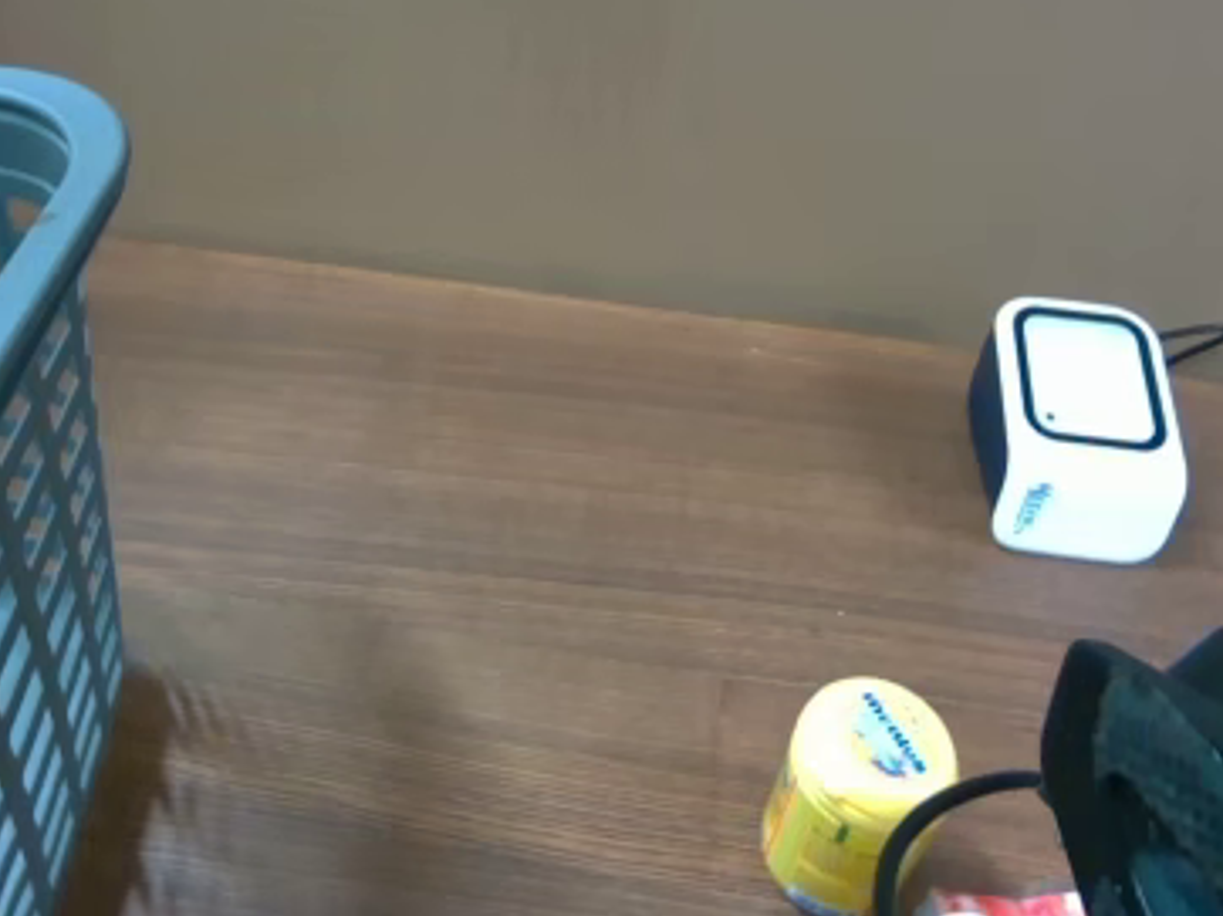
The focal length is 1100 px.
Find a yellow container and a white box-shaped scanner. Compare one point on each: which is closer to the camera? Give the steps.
Yellow container: pixel (873, 758), depth: about 38.5 cm
White box-shaped scanner: pixel (1065, 397), depth: about 57.4 cm
Comparison: 38.5 < 57.4
Closer: yellow container
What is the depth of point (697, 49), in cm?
64.2
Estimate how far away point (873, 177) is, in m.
0.67
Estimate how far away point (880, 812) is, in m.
0.38
